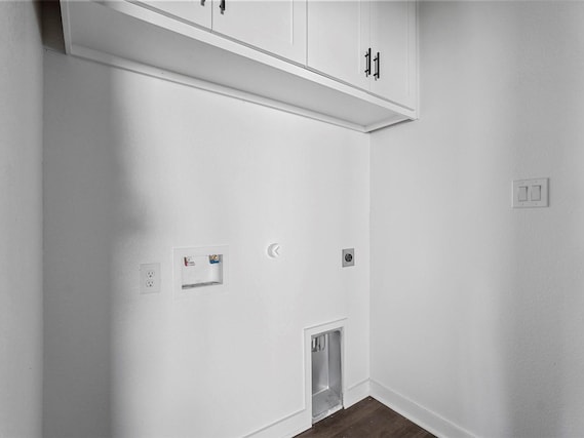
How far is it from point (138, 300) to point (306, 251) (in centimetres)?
79

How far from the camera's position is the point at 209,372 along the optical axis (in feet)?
4.07

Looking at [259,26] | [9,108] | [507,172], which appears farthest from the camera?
[507,172]

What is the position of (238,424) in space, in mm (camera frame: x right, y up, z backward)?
(-240, -917, -1324)

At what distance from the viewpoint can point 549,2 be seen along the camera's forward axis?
1.11m

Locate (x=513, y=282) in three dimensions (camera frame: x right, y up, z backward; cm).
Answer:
(89, -26, -122)

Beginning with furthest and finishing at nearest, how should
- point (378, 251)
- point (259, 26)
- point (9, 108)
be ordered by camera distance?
point (378, 251)
point (259, 26)
point (9, 108)

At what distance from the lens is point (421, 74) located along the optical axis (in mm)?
1546

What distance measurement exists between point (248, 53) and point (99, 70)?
1.74 feet

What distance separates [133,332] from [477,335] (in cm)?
143

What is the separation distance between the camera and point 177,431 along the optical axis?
3.84 feet

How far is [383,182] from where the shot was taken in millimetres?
1729

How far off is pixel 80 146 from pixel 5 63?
536 mm

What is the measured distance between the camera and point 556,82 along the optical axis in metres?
1.10

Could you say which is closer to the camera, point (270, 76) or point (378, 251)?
point (270, 76)

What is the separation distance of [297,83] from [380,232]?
964mm

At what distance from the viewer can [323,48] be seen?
1180mm

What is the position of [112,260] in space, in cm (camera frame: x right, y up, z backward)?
(-64, -15, -104)

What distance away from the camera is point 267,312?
1400 millimetres

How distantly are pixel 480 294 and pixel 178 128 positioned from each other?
146 cm

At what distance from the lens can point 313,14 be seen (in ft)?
3.77
